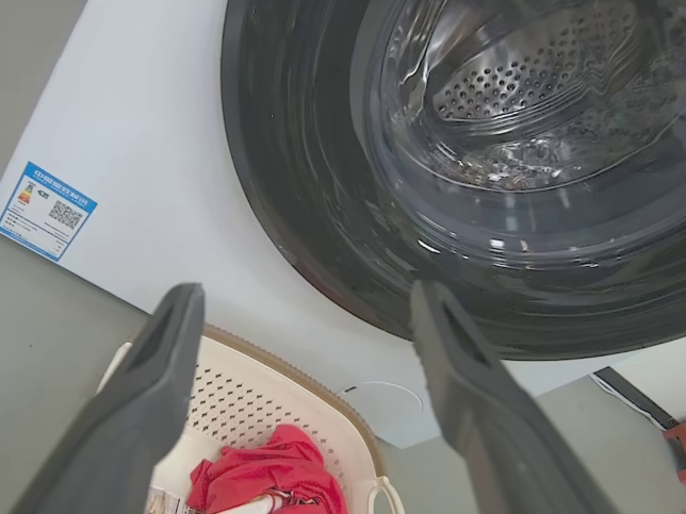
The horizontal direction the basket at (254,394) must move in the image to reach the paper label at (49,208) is left.
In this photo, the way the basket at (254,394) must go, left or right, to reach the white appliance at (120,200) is left.
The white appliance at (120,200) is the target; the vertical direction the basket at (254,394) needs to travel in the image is up.
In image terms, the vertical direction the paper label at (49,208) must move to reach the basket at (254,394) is down.
